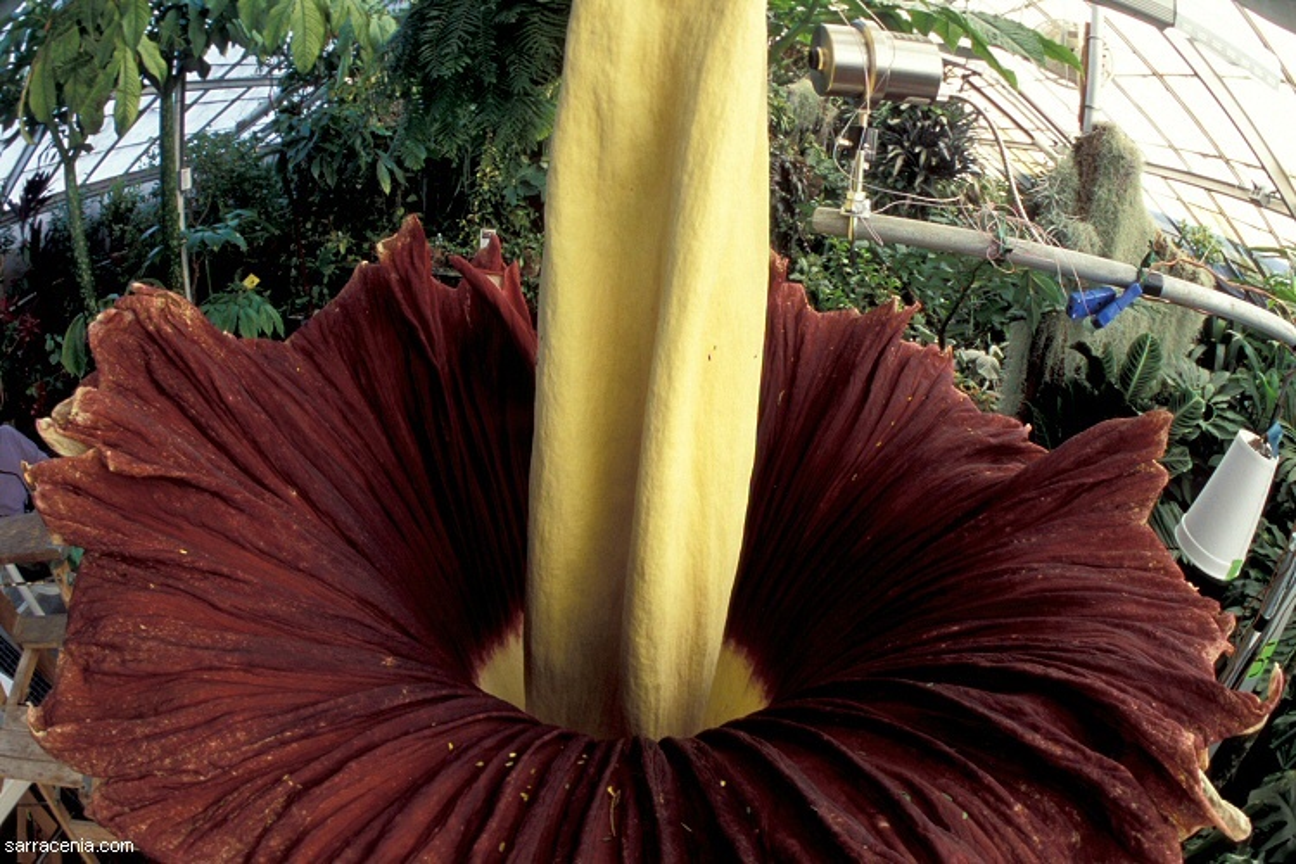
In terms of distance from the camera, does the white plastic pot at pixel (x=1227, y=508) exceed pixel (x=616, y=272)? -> Yes
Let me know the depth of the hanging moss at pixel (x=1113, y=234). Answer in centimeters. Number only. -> 340.2
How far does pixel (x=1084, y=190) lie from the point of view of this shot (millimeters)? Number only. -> 3465
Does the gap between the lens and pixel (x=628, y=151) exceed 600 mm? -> Yes
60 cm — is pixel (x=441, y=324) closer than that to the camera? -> No
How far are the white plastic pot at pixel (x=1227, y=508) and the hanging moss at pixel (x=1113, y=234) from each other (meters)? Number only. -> 1.662
